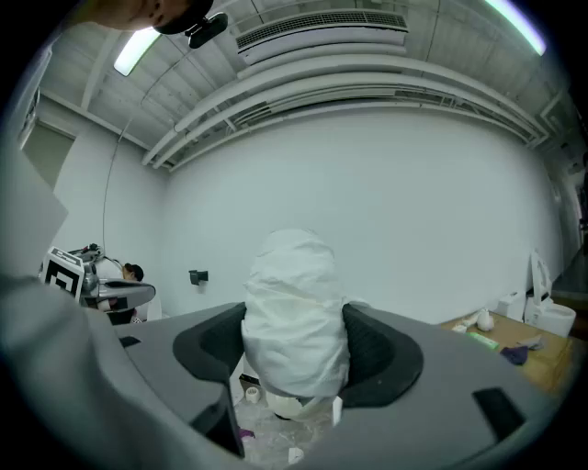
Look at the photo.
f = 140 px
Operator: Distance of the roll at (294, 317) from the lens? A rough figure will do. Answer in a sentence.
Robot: The roll at (294, 317) lies at roughly 71 mm from the camera.
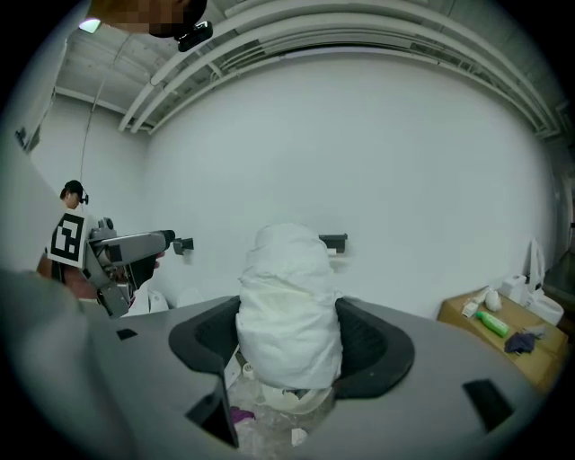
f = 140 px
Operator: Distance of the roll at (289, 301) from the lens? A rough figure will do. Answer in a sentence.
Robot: The roll at (289, 301) lies at roughly 87 mm from the camera.
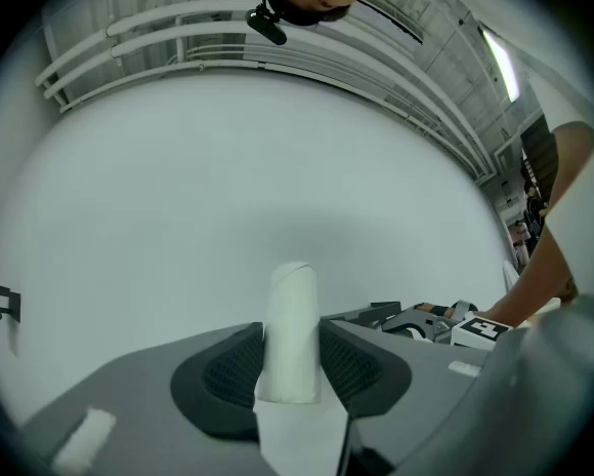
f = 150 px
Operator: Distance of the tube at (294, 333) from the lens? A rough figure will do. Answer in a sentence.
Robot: The tube at (294, 333) lies at roughly 102 mm from the camera.
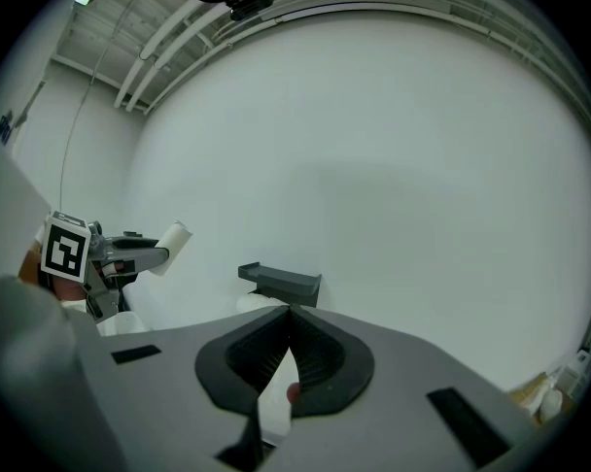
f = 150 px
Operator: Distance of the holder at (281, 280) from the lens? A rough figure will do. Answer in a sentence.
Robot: The holder at (281, 280) lies at roughly 262 mm from the camera.
